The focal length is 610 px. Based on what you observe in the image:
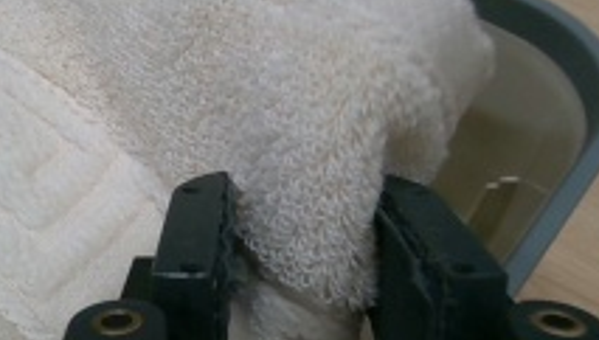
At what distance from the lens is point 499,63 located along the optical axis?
0.576 feet

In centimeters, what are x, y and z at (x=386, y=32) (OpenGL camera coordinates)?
(1.3, 2.1, -9.7)

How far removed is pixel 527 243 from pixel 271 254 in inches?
2.26

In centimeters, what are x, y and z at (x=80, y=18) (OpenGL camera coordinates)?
(-5.5, 3.8, -14.8)

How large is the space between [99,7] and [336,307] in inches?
3.82

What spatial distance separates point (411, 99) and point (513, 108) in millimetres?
91

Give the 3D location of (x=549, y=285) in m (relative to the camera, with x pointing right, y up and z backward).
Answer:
(0.084, -0.039, -0.212)

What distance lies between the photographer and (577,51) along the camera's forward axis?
0.157m

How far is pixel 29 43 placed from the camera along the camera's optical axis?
156mm

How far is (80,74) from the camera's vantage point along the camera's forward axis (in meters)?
0.147

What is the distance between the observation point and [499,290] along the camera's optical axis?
0.074m

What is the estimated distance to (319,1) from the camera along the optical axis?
103 millimetres

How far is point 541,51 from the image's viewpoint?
0.165 m

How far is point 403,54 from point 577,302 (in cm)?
14.9

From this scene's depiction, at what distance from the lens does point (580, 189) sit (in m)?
0.129

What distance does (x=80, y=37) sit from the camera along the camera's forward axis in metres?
0.148

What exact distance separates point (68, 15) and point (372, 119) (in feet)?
0.313
